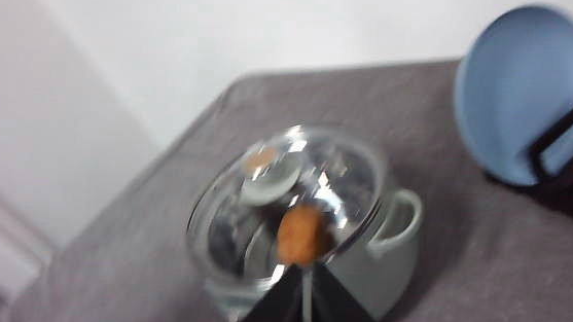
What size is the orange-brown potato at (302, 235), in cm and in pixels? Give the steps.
Actual span ~ 5.5 cm
Endpoints: (278, 235), (326, 235)
Span in pixels = 326 - 278 = 48 px
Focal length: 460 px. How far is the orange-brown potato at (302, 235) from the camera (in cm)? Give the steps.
Depth = focal length * actual span / span in pixels = 460 * 5.5 / 48 = 52.7 cm
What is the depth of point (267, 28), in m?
1.035
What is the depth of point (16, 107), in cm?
138.8
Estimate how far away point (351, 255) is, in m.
0.423
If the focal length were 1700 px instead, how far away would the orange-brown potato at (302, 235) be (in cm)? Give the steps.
Depth = focal length * actual span / span in pixels = 1700 * 5.5 / 48 = 194.8 cm
